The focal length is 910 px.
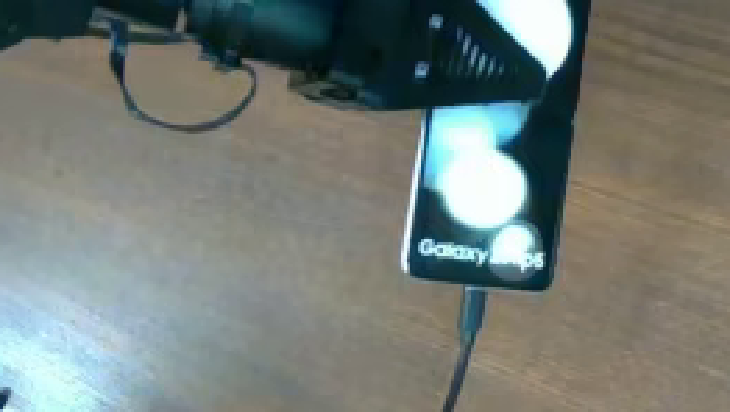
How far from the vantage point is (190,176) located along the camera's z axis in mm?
556

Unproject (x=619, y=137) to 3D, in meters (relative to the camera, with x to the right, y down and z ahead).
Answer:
(0.131, -0.035, 0.456)

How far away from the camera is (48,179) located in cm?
59.9

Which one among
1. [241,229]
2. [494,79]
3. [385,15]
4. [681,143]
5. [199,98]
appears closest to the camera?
[385,15]

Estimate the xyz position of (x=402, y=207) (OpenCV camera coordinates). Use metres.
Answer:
(0.021, 0.000, 0.494)

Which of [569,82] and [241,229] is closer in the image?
[569,82]

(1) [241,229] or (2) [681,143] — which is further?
(1) [241,229]

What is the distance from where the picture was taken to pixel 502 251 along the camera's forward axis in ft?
1.322

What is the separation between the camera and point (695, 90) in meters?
0.448

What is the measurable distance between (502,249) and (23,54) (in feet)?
1.329

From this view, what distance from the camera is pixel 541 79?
1.299 feet

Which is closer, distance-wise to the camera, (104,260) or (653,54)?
(653,54)

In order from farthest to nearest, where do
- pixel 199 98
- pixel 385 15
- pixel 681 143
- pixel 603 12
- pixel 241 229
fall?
pixel 199 98 > pixel 241 229 > pixel 603 12 > pixel 681 143 > pixel 385 15

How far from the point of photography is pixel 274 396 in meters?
0.493

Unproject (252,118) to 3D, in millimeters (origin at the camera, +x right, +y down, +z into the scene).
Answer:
(-67, -54, 550)

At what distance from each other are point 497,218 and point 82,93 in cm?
33.2

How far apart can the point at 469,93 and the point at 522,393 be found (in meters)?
0.153

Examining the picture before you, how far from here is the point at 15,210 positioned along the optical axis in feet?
1.976

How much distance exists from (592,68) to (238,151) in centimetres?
21.4

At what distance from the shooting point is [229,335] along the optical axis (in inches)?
20.25

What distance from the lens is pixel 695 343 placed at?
416mm

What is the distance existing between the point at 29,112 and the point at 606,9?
1.275 ft

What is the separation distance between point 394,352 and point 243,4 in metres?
0.210
